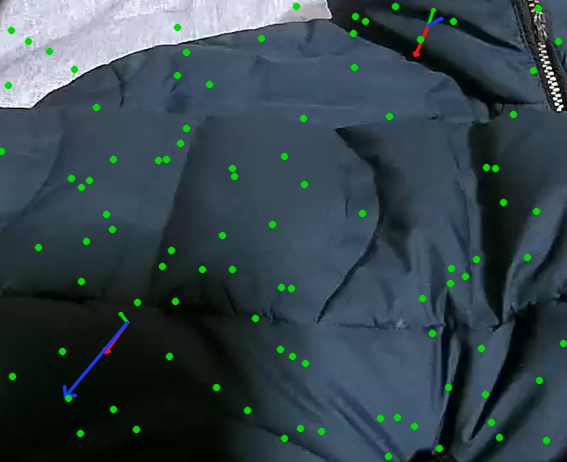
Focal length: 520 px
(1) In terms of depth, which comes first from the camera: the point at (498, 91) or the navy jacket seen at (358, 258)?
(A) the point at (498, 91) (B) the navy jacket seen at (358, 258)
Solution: (B) the navy jacket seen at (358, 258)
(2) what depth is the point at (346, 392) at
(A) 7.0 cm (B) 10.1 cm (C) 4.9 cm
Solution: (B) 10.1 cm
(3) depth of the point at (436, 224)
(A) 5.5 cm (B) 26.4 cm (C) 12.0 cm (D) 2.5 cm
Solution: (C) 12.0 cm
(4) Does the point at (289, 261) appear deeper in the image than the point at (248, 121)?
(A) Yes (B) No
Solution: (B) No
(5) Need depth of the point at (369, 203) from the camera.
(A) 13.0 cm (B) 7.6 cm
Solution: (A) 13.0 cm
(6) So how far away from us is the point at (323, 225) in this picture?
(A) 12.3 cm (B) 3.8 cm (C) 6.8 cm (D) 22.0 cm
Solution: (A) 12.3 cm
